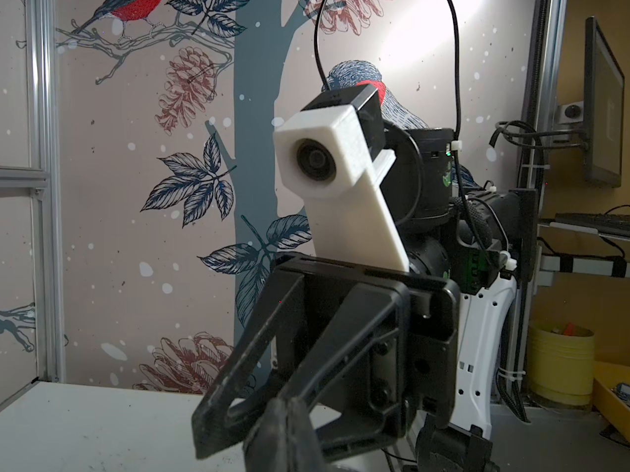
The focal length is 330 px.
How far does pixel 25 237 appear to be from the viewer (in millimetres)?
651

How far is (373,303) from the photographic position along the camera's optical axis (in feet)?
0.473

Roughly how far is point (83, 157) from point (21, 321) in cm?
34.9

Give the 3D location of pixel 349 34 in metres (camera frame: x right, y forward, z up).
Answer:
(0.064, 0.646, 0.366)

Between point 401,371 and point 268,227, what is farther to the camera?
point 268,227

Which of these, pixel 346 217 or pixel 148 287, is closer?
pixel 346 217

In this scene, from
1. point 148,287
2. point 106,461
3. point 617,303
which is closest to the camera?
point 106,461

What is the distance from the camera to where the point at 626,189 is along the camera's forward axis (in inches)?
30.36

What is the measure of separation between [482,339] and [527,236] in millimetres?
135

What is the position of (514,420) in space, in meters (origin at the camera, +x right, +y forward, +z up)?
(0.390, 0.723, -0.341)

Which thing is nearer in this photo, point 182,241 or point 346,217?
point 346,217

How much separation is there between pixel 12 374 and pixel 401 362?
85.6cm

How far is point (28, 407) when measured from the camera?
59.9cm

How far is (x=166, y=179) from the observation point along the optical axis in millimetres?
680

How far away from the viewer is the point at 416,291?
0.529ft

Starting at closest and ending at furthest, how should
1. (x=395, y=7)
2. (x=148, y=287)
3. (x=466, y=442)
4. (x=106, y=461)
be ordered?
(x=466, y=442)
(x=106, y=461)
(x=395, y=7)
(x=148, y=287)

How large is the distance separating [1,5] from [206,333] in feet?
2.368

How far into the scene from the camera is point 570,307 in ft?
2.641

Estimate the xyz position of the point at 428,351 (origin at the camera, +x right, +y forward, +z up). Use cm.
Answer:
(4.8, 15.4, -4.7)

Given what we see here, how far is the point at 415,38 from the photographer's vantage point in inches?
25.99

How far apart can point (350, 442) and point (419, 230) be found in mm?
129

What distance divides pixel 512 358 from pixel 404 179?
26.90 inches

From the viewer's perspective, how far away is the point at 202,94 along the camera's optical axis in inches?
25.71
